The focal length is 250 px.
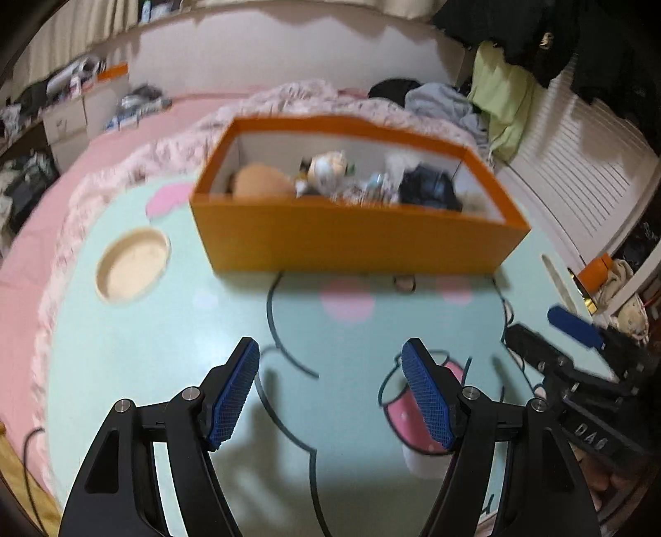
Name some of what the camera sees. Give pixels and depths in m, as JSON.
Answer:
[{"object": "orange box", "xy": [355, 243], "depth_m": 0.151}, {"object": "black pouch", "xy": [429, 188], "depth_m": 0.180}, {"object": "small pale toy", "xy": [329, 167], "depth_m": 0.206}, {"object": "brown plush", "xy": [260, 186], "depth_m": 0.184}, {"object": "pale green lap table", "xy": [174, 331], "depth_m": 0.140}, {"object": "pink quilt", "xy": [289, 99], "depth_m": 0.813}]

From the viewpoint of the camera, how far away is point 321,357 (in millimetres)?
146

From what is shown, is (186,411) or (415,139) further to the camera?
(415,139)

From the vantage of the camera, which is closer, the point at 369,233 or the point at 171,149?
the point at 369,233

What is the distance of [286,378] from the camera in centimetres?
13.6

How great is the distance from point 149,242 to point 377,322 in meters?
0.203

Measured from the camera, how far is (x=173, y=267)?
0.549 feet

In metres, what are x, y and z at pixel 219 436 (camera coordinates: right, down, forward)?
(-0.034, 0.049, 0.062)

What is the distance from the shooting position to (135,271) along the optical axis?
16.7 centimetres

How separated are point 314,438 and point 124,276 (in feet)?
0.627

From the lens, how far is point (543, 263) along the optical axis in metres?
0.239

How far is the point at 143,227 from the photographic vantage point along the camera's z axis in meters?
0.184

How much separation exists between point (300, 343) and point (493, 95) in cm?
111.3

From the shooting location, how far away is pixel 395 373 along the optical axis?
0.478 feet

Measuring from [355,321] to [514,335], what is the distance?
10.7 centimetres

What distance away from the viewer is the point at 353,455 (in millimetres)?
114

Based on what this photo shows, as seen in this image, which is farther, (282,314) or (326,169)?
(326,169)

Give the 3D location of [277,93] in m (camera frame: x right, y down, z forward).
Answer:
(-0.204, -0.737, 0.813)
